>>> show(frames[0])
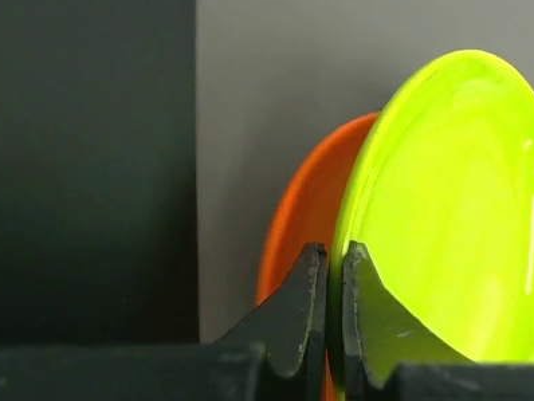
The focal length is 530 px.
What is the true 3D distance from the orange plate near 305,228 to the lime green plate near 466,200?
about 0.062 m
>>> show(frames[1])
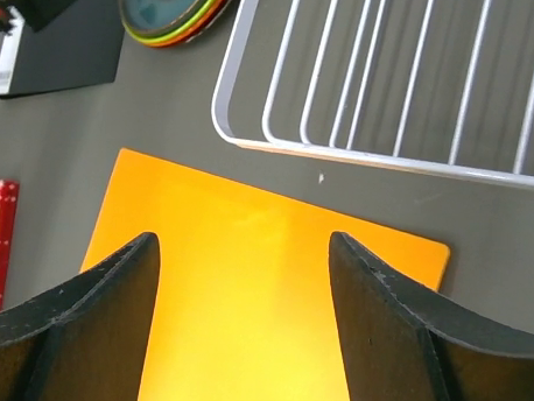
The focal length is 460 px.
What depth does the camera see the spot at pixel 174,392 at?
about 0.345 m
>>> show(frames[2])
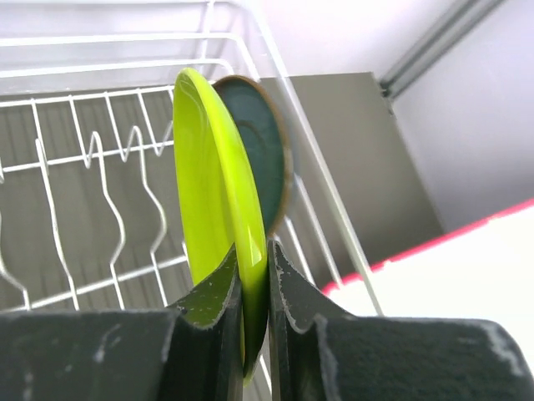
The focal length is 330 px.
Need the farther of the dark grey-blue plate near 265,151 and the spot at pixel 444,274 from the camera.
the spot at pixel 444,274
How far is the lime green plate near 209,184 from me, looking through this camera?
about 0.206 m
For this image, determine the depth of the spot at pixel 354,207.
about 0.379 m
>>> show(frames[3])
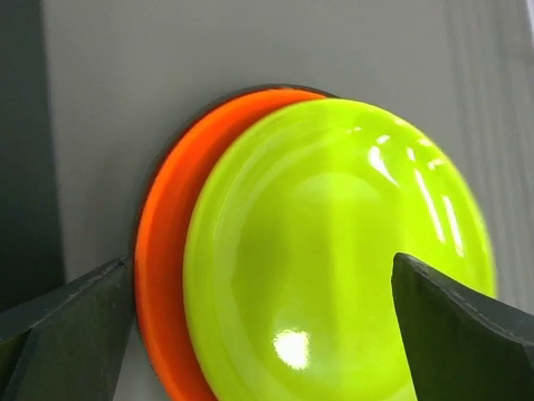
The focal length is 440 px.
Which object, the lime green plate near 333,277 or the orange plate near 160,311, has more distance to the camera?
the lime green plate
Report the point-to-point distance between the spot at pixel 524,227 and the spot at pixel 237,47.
about 0.222 m
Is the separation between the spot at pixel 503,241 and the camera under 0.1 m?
no
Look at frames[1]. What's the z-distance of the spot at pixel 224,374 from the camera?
about 0.322 m
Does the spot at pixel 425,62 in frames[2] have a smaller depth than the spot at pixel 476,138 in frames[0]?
no
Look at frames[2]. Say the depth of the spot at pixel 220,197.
about 0.197 m
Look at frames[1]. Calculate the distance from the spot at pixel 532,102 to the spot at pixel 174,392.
about 0.304 m
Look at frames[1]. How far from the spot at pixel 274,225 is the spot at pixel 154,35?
about 0.205 m
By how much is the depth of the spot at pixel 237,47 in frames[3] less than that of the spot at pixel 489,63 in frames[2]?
0.173 m
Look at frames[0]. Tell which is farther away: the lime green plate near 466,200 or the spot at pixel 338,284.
the lime green plate near 466,200
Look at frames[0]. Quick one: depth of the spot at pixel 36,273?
about 0.152 m
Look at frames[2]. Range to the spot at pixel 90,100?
about 0.315 m
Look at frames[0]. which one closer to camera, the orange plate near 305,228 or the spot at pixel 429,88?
the spot at pixel 429,88
